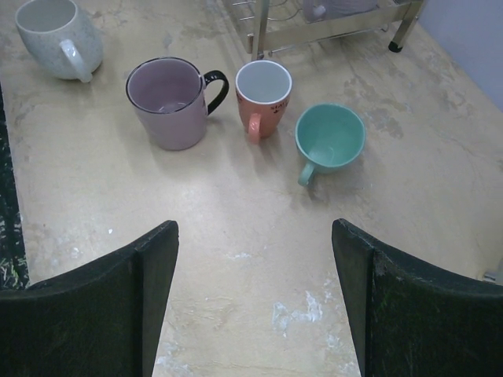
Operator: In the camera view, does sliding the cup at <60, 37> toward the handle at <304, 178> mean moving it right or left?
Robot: right
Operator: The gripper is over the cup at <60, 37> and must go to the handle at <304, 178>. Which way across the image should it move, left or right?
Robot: right
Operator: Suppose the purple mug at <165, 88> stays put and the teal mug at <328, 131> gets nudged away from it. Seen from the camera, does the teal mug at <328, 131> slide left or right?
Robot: right
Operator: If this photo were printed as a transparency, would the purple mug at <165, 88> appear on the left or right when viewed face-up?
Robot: left
